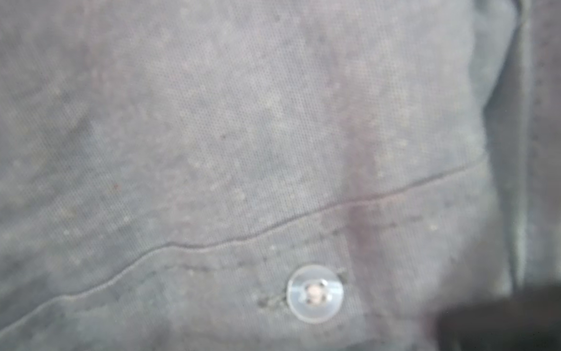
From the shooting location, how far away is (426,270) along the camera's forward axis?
0.074 metres

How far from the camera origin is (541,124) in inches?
3.15

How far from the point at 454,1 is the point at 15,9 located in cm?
9.1

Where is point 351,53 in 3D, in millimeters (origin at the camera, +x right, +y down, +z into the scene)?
(15, -23, 70)

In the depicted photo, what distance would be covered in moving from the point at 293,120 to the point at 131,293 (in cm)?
5.4

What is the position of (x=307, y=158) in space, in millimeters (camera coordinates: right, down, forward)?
(6, -3, 74)

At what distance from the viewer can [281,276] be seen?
75 millimetres

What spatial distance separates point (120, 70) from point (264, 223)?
45mm

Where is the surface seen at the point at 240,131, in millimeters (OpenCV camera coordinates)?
(-9, -9, 72)

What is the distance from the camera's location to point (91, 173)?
0.071 metres

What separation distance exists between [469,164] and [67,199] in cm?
9.1

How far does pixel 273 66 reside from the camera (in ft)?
0.232

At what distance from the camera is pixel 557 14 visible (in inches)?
3.08

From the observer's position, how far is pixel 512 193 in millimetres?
82

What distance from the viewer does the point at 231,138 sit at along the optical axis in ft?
0.237

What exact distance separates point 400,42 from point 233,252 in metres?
0.056

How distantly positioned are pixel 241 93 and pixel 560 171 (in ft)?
0.254

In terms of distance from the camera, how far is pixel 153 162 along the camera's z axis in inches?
2.86
